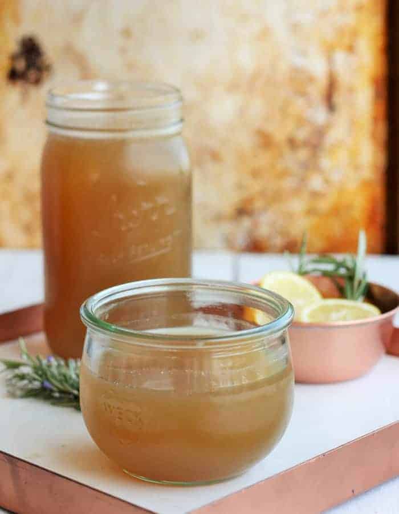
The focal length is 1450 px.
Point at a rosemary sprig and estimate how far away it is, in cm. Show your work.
Location: (338, 269)
Endpoints: (298, 255), (366, 278)
Apparent size = sqrt((366 - 298)**2 + (278 - 255)**2) = 72 px
Actual size ~ 4.8 cm
Depth = focal length * actual size / apparent size = 1450 * 4.8 / 72 = 96.7 cm
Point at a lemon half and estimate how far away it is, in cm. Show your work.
Location: (337, 310)
Endpoints: (301, 313), (378, 309)
Apparent size = sqrt((378 - 301)**2 + (313 - 309)**2) = 77 px
Actual size ~ 4.9 cm
Depth = focal length * actual size / apparent size = 1450 * 4.9 / 77 = 92.3 cm
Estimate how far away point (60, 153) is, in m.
0.92
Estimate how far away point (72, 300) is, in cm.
92.7
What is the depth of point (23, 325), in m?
1.00
